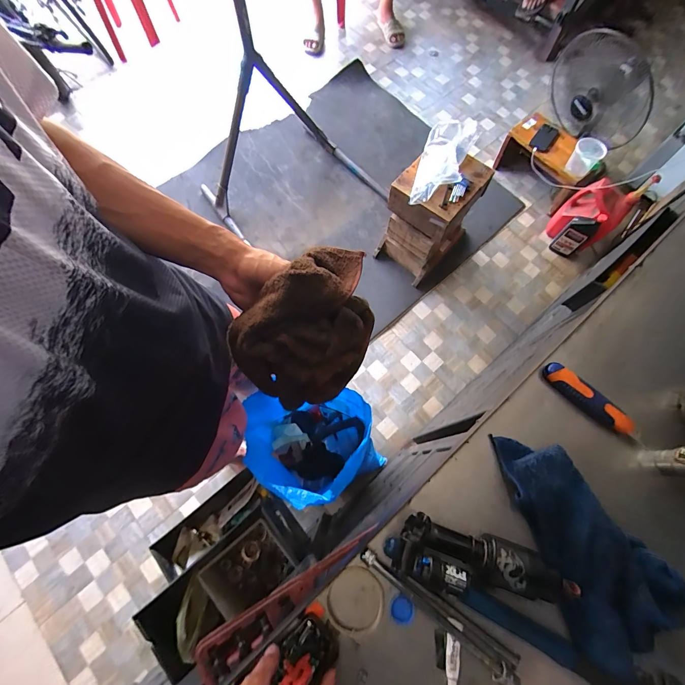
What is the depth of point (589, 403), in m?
0.525
